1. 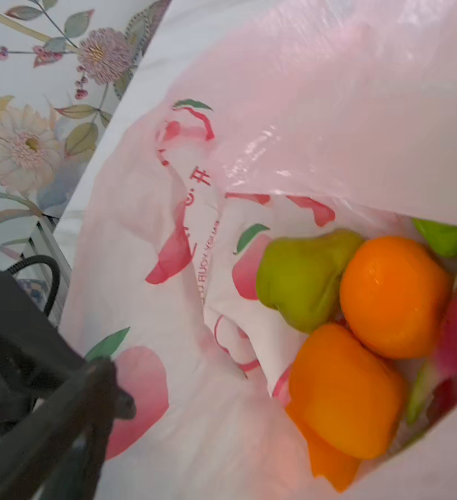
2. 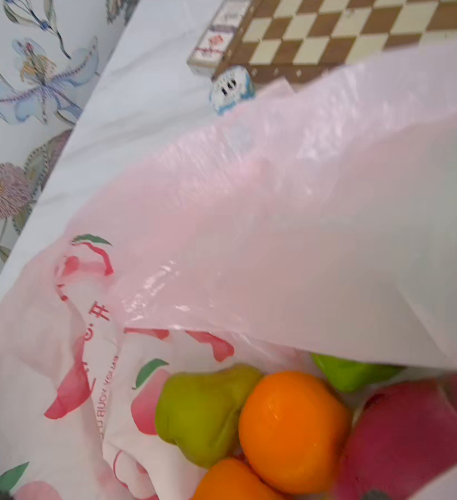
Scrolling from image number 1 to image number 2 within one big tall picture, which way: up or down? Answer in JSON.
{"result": "up"}

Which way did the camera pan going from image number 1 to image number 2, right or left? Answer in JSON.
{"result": "right"}

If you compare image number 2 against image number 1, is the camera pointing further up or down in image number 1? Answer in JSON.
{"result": "down"}

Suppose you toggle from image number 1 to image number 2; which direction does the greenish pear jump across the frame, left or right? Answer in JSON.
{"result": "left"}

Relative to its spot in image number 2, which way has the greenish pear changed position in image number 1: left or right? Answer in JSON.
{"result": "right"}

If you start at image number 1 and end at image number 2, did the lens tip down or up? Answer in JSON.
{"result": "up"}

